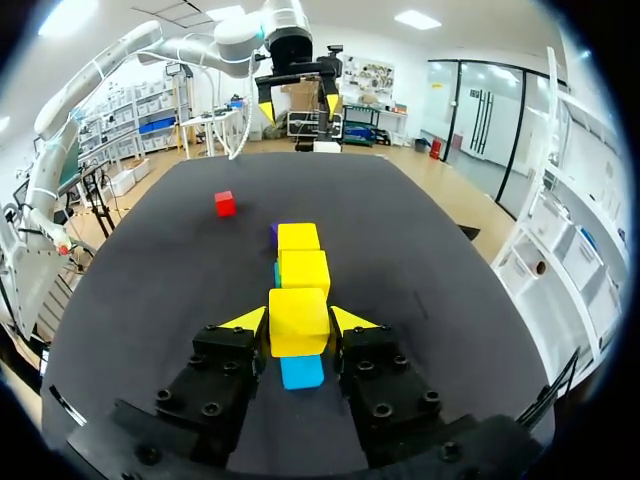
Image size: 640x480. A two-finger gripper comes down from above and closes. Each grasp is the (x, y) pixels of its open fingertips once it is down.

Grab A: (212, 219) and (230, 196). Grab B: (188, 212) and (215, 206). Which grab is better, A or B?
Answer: A

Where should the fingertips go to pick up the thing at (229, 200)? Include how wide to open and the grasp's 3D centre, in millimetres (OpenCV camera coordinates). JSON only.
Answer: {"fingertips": [[211, 210], [240, 204]], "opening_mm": 51, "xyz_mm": [-135, -43, 338]}

